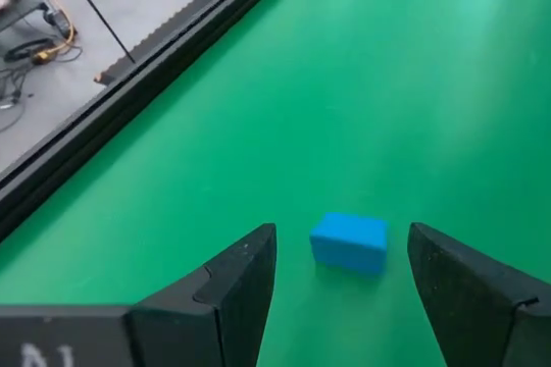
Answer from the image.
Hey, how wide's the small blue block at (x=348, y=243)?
Just about 3.0 cm.
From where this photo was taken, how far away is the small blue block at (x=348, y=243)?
It's roughly 13.2 cm from the lens.
